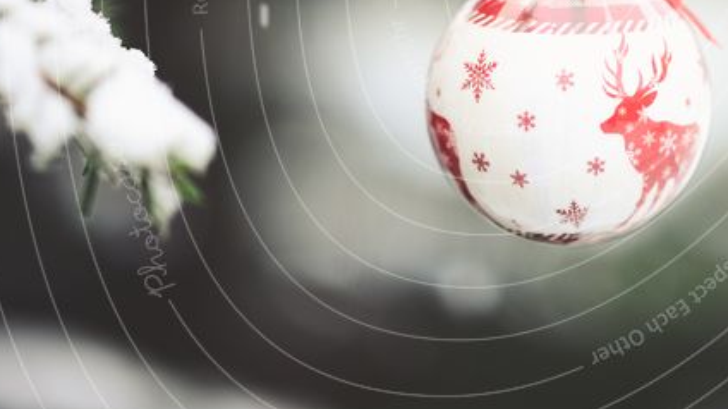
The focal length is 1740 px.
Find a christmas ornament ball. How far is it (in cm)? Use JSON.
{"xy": [569, 102], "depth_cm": 41.8}
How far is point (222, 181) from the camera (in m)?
0.523
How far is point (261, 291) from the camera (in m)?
0.530
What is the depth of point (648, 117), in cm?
42.3
